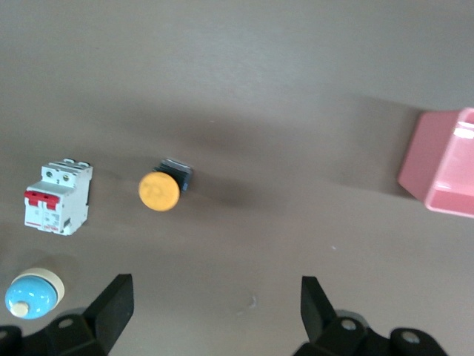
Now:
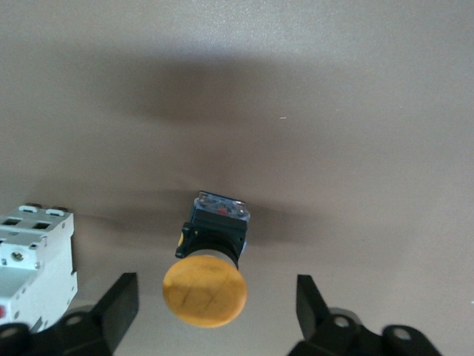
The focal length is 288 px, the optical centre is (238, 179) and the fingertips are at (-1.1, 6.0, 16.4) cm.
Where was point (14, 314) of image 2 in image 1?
[62, 205]
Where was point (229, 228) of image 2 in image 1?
[177, 173]
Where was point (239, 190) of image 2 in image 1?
[188, 160]
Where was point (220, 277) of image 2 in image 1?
[165, 181]
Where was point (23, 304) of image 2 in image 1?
[66, 202]
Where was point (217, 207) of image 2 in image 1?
[174, 165]
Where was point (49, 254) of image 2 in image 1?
[79, 183]
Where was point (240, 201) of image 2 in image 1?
[188, 166]
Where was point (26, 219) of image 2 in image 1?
[68, 164]
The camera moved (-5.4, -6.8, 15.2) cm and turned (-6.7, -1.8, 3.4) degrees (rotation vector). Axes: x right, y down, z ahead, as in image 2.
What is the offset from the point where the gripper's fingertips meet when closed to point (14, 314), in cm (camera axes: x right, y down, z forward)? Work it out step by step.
Match in image 1: (62, 205)
Lens distortion: small
Without the rotation = (62, 205) rotated by (6.7, 1.8, -3.4) degrees = (76, 181)
Shift in y = 181 - 314 = -133 px
Pixels from centre = 181 - 179 = 2 px
Depth = (focal length * move down - pixels from centre * move ahead) / shift = (288 * (-6.8) - 2 * 15.2) / (-133) = (-1958.4 - 30.4) / (-133) = -1988.8 / (-133) = 15.0 cm
Right of the camera: about -11.8 cm
Down from the camera: about 7.1 cm
Offset = (right, down, depth) - fingertips = (-11.8, 7.1, 15.0) - (-1.1, 6.0, 16.4) = (-10.7, 1.1, -1.4) cm
Would the fingertips close on that exact spot? no
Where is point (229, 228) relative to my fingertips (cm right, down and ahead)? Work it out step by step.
Match in image 1: (177, 173)
Lens distortion: small
Without the rotation = (177, 173) rotated by (6.7, 1.8, -3.4) degrees = (185, 143)
Shift in y = 143 - 228 = -85 px
Pixels from centre = 143 - 179 = -36 px
Depth = (focal length * move down - pixels from centre * move ahead) / shift = (288 * (-6.8) - (-36) * 15.2) / (-85) = (-1958.4 - (-547.2)) / (-85) = -1411.2 / (-85) = 16.6 cm
Right of the camera = (x - centre x) * depth / focal length = (229 - 238) * 16.6 / 288 = -0.5 cm
Down from the camera = (y - centre y) * depth / focal length = (228 - 179) * 16.6 / 288 = 2.8 cm
Offset = (right, down, depth) - fingertips = (-0.5, 2.8, 16.6) - (-1.1, 6.0, 16.4) = (0.6, -3.2, 0.2) cm
Would the fingertips close on that exact spot? no
